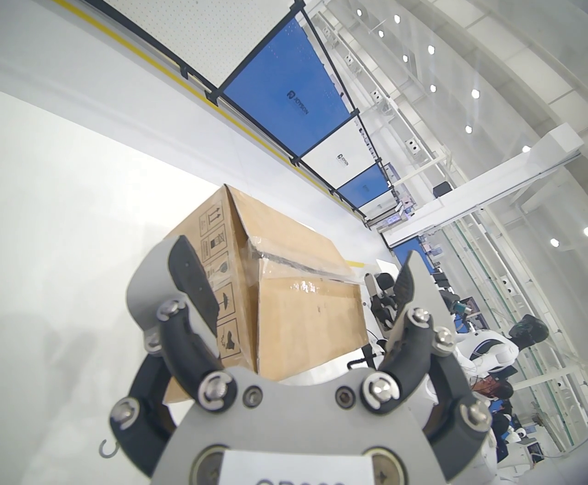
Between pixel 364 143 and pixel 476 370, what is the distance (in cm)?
337.8

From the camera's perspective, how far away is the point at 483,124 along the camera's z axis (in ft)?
21.716

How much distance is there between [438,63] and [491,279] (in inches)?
294.68

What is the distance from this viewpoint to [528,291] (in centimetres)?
718.6

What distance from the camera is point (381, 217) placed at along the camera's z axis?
6869 mm

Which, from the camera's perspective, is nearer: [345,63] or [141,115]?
[141,115]

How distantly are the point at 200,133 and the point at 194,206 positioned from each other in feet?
5.547

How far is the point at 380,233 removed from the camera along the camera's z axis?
7996mm

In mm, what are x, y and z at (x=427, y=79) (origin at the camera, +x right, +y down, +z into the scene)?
(4145, -5314, 6782)

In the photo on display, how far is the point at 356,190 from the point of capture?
4957 millimetres

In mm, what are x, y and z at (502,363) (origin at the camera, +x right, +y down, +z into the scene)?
(1375, 816, 1374)

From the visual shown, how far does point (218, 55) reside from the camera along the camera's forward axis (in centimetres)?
187.0

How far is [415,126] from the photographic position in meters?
7.362

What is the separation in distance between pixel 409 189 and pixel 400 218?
1154 mm

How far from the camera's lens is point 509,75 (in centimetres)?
557.9

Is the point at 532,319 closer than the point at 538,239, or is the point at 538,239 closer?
the point at 532,319

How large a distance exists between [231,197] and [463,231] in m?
9.780

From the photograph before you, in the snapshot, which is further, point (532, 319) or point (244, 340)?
point (532, 319)

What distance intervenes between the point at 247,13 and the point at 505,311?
1036.9cm

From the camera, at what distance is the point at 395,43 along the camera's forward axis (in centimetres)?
652.4

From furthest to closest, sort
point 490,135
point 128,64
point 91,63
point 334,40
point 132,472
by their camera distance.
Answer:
point 490,135, point 334,40, point 128,64, point 91,63, point 132,472

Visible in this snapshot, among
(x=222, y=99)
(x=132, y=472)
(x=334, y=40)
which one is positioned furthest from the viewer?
(x=334, y=40)

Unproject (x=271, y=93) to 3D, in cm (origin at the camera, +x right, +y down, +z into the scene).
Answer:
(-30.6, -164.3, 235.9)
